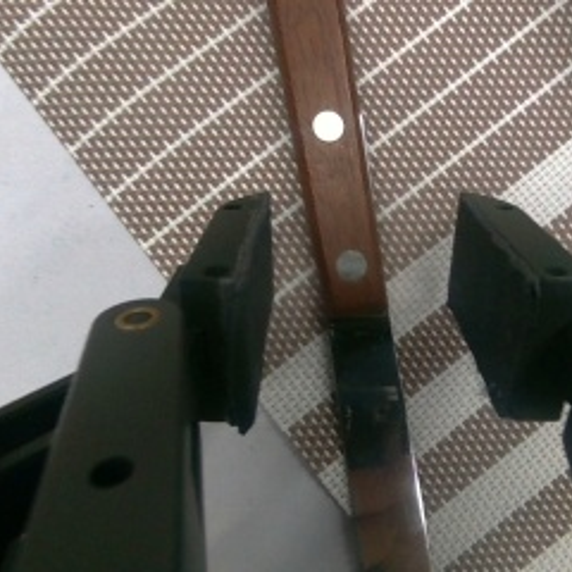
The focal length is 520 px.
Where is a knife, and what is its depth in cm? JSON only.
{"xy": [389, 530], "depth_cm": 10.7}
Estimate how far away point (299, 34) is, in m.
0.10
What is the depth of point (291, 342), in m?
0.11
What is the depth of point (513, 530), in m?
0.11
